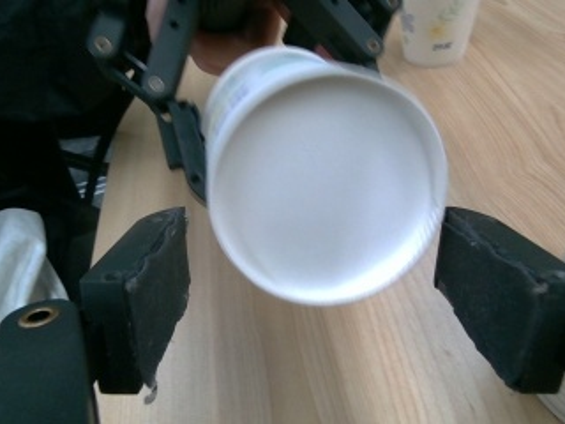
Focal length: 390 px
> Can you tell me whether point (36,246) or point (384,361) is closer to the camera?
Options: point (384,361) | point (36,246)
point (384,361)
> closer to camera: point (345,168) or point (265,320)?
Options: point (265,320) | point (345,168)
point (345,168)
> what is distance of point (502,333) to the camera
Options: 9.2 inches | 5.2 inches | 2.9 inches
2.9 inches
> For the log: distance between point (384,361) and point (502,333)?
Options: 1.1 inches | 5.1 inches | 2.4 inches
5.1 inches
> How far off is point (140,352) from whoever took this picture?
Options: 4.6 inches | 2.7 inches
2.7 inches
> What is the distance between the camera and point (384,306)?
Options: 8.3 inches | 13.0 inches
8.3 inches
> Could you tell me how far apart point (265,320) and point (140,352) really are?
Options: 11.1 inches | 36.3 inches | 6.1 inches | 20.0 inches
6.1 inches
